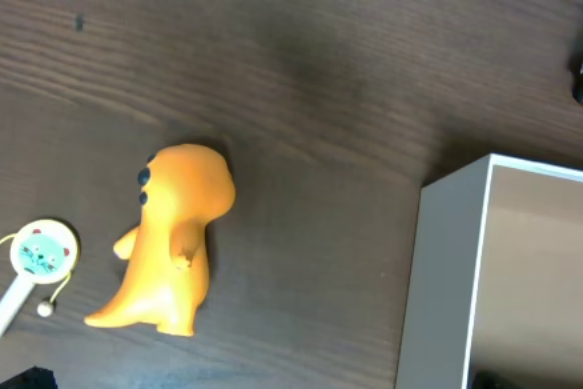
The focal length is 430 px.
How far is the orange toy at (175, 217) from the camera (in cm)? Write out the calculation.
True span ≈ 12.9 cm
Opposite edges: (141, 321), (199, 145)
Apparent span = √((199 − 141)² + (321 − 145)²) = 185 px
Distance from the camera = focal length × true span / apparent span = 430 × 12.9 / 185 = 30.0 cm
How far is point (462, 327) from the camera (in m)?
0.268
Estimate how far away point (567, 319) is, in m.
0.371
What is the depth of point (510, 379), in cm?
36.2
